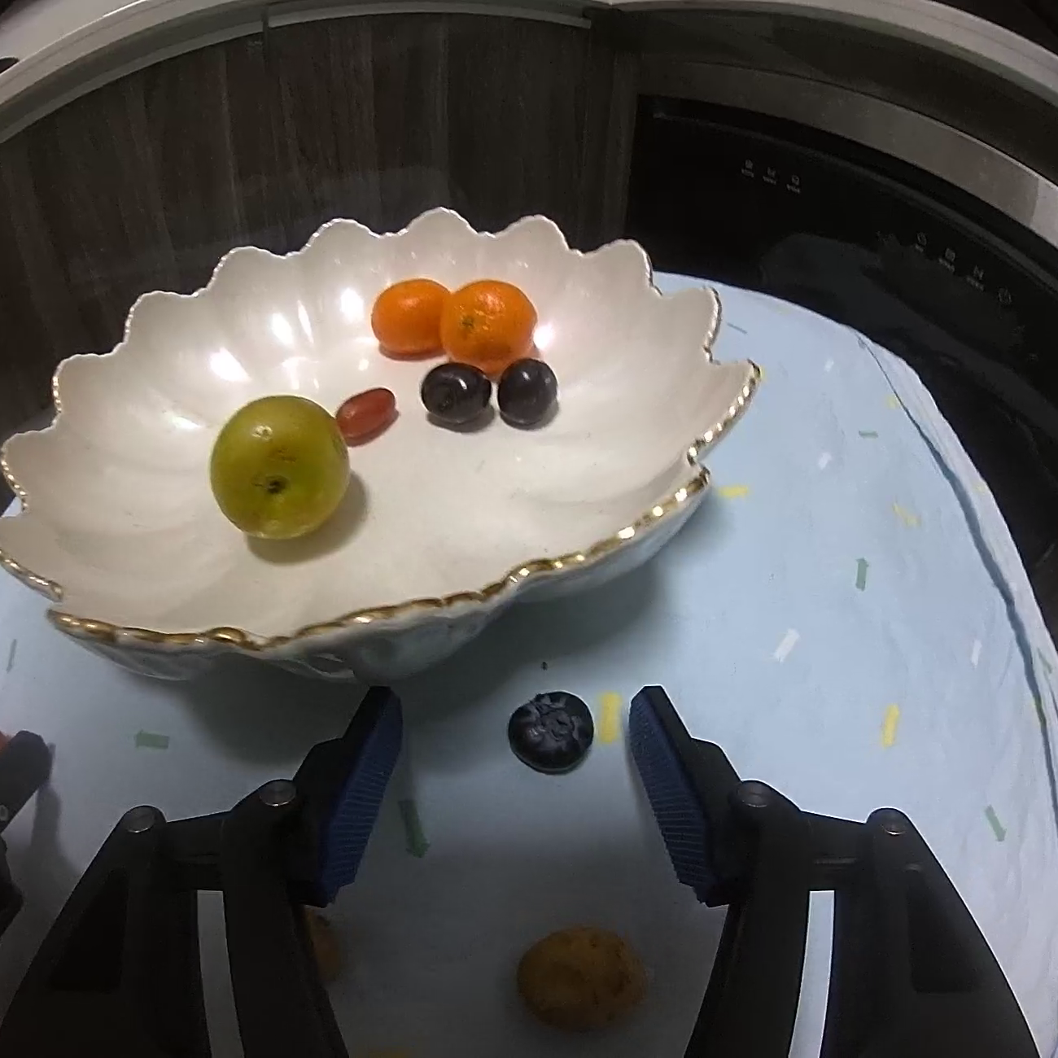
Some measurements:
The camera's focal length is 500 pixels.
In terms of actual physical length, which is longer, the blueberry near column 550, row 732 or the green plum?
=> the green plum
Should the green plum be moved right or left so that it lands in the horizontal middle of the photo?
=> right
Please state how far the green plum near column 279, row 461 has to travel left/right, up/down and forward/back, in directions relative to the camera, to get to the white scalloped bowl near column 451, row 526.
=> 0.049 m to the right; 0.018 m down; 0.034 m forward
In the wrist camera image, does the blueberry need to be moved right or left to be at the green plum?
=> left
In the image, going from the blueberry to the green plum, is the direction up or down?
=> up
